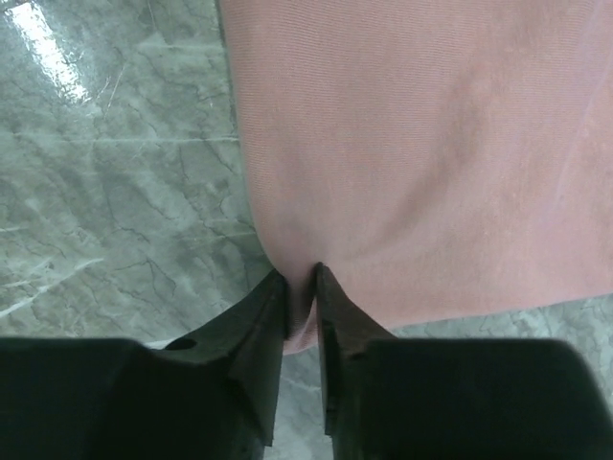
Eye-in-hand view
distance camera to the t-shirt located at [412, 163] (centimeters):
14.4
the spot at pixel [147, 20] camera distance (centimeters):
11.4
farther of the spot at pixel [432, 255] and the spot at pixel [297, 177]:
spot at pixel [432, 255]
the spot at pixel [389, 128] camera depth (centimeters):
13.9
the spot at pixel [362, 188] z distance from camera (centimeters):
14.3
